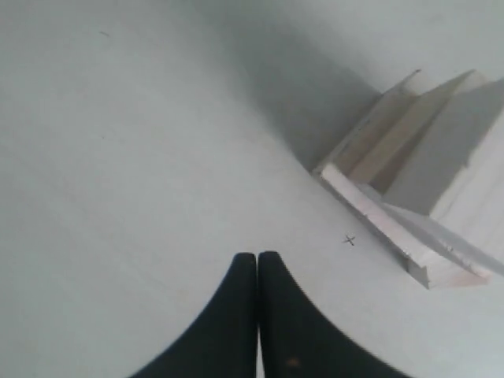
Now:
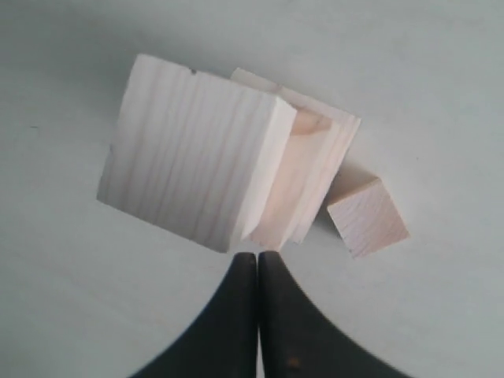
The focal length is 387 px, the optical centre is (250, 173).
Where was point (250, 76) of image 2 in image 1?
[426, 84]
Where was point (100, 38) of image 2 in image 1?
out of view
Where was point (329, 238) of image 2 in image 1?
[385, 258]
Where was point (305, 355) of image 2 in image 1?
on the gripper
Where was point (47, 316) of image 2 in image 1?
[39, 246]
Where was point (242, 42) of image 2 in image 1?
[371, 42]
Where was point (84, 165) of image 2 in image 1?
[151, 99]
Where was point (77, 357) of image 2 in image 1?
[60, 301]
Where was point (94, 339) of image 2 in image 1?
[89, 287]
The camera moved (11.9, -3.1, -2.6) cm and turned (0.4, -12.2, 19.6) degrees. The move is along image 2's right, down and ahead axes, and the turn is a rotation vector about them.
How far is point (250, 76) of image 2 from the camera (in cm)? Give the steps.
In image 1: (426, 84)
Lens distortion: small
Corrected for the turn = (426, 84) rotated by (-0.4, 12.2, -19.6) degrees = (488, 1)
Disparity in x = 488 − 250 = 238 px
Pixels from centre = 488 − 250 = 238 px
Depth = (focal length × move right − pixels from centre × move ahead) / disparity = (387 × 11.9 − 238 × (-2.6)) / 238 = (4605.3 − (-618.8)) / 238 = 5224.1 / 238 = 22.0 cm
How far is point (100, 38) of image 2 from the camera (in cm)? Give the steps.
In image 1: out of view, so can't triangulate
Estimated depth ≈ 33.0 cm
